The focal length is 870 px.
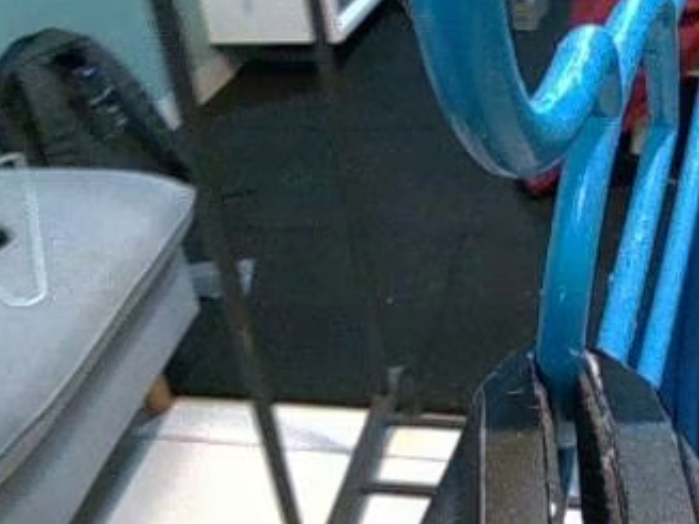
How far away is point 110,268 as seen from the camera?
996 millimetres

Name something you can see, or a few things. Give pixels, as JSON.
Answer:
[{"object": "blue hanger", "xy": [663, 120]}]

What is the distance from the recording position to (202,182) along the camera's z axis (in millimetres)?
621

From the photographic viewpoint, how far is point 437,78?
6.8cm

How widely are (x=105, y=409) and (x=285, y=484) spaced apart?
34.1 centimetres

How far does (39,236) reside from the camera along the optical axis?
1.043 meters

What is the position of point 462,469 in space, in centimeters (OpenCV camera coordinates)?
(1.1, 2.0, 8.3)

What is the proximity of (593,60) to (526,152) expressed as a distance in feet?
0.068

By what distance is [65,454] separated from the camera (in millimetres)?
955

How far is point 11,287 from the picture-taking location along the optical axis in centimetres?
95.9

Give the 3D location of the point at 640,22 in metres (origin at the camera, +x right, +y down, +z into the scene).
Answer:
(0.037, -0.031, 0.107)

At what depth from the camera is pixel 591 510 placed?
0.079 meters

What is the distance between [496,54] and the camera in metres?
0.066

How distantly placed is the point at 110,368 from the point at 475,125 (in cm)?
99.4
